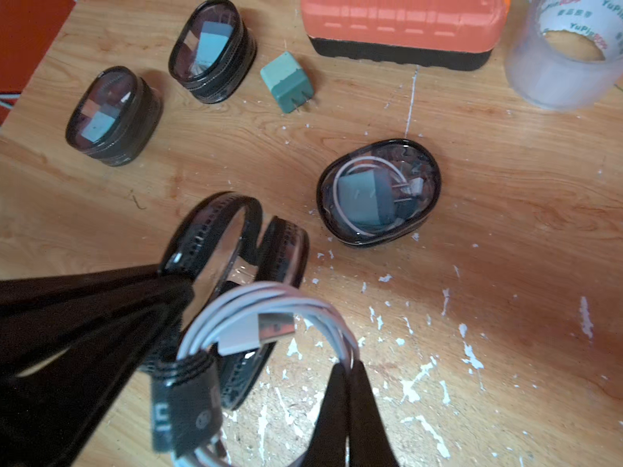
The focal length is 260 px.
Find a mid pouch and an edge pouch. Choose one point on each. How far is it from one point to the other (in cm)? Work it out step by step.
Mid pouch: pixel (378, 190), depth ≈ 24.4 cm
Edge pouch: pixel (113, 113), depth ≈ 28.4 cm
Difference in the image plane ≈ 29.6 cm
Depth difference = 28.4 - 24.4 = 4.0 cm
Total distance = √(difference in the image plane² + depth difference²) = √(29.6² + 4.0²) = 29.9 cm
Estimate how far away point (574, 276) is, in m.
0.22
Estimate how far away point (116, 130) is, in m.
0.28
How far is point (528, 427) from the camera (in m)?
0.20
